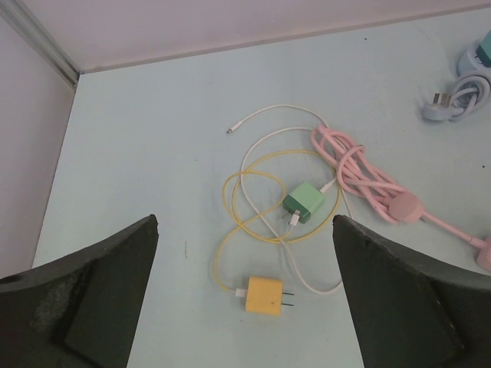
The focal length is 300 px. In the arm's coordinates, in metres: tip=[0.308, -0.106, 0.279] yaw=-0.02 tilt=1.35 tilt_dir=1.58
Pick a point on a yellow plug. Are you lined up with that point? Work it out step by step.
Yellow plug: at (265, 291)
Going straight down, the gripper lands at: (275, 289)
Offset right in the picture ≈ -0.012 m
Offset up in the picture ≈ -0.001 m
Picture right, in the arm's axes = (cos(yaw), sin(yaw)) = (cos(-0.02), sin(-0.02)) = (1.000, -0.020)
Picture up, in the arm's axes = (-sin(yaw), cos(yaw)) = (0.020, 1.000)
Move = offset right × picture right + offset up × picture up = -0.012 × (1.000, -0.020) + (-0.001) × (0.020, 1.000) = (-0.012, -0.001) m
New position = tip + move = (0.308, -0.106) + (-0.012, -0.001) = (0.296, -0.107) m
Length of the move = √((-0.012)² + (-0.001)²) = 0.012 m
Lined up (within 0.02 m)? 0.012 < 0.02, so yes
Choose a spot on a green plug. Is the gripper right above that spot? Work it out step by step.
Green plug: at (305, 199)
Going straight down, the gripper lands at: (275, 289)
Offset right in the picture ≈ 0.046 m
Offset up in the picture ≈ 0.114 m
Picture right, in the arm's axes = (cos(yaw), sin(yaw)) = (cos(-0.02), sin(-0.02)) = (1.000, -0.020)
Picture up, in the arm's axes = (-sin(yaw), cos(yaw)) = (0.020, 1.000)
Move = offset right × picture right + offset up × picture up = 0.046 × (1.000, -0.020) + 0.114 × (0.020, 1.000) = (0.048, 0.113) m
New position = tip + move = (0.308, -0.106) + (0.048, 0.113) = (0.356, 0.007) m
Length of the move = √(0.048² + 0.113²) = 0.123 m
Lined up (within 0.02 m)? 0.123 ≥ 0.02, so no
